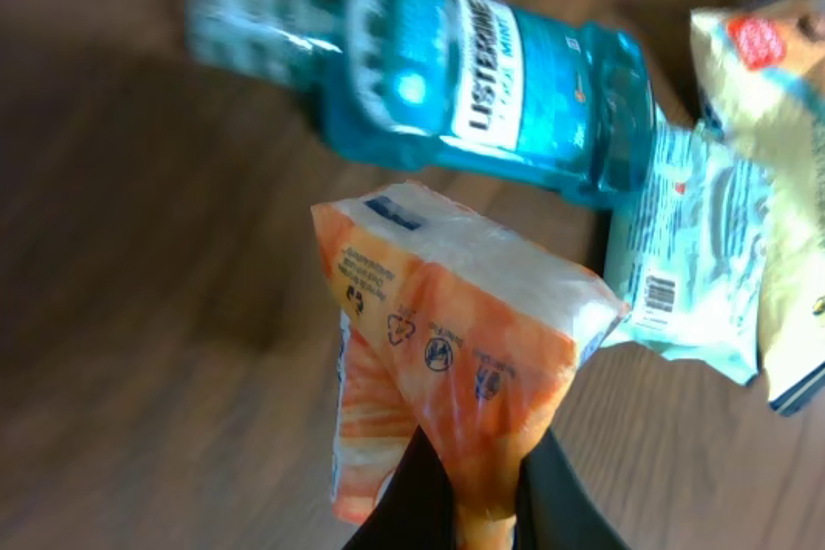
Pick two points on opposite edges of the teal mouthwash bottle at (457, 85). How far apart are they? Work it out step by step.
True span ≈ 18.0 cm
Endpoints: (188, 35), (654, 122)
Span in the image = √((654 − 188)² + (122 − 35)²) = 474 px
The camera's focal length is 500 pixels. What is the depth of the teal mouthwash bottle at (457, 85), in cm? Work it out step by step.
Depth = focal length × true span / span in the image = 500 × 18.0 / 474 = 19.0 cm
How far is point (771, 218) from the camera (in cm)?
25.6
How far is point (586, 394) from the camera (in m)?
0.225
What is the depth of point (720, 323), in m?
0.225
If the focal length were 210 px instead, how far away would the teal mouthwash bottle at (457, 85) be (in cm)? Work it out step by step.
Depth = focal length × true span / span in the image = 210 × 18.0 / 474 = 8.0 cm
